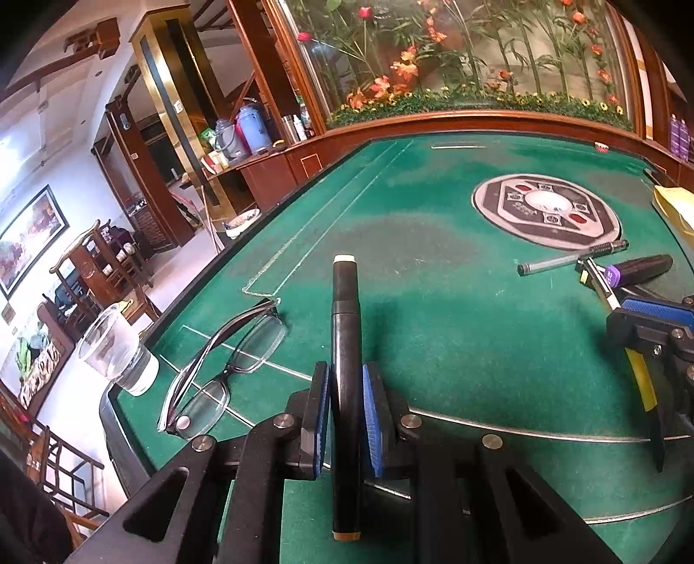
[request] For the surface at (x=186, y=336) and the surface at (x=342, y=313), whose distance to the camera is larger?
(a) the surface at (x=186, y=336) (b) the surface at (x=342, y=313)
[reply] (a)
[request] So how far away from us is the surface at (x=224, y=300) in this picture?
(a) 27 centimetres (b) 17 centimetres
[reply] (a)
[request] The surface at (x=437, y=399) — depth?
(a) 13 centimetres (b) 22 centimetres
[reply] (a)
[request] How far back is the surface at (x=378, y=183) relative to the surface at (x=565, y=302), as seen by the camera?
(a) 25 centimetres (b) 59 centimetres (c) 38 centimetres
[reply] (a)
